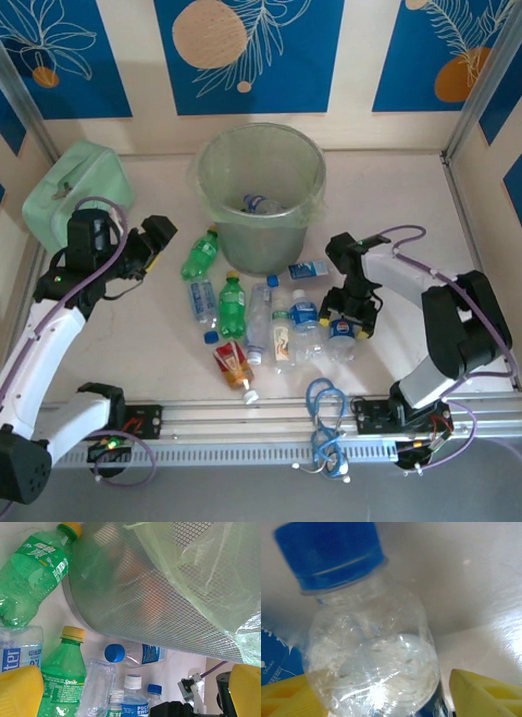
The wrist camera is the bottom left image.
Should the end effector go left or right so it's aligned with the green bottle near x=20, y=579?
Answer: Left
Tell me if the bin near x=177, y=571 is further right than the fingers. Yes or no?
Answer: Yes
What distance separates the green bottle near x=20, y=579 from the camera?
Answer: 235 mm
how much further forward from fingertips to the bin near x=177, y=571
Answer: 114 mm
